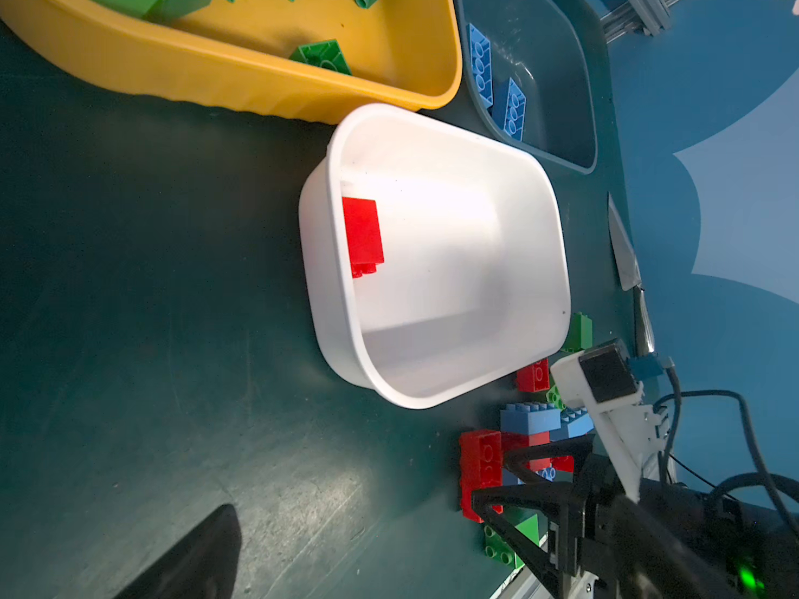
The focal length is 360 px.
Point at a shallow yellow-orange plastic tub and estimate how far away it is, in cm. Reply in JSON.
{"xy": [216, 60], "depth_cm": 14.8}
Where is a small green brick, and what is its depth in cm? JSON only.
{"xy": [580, 329], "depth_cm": 43.4}
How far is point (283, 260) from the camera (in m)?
0.22
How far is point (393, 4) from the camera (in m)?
0.28
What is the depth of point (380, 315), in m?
0.27
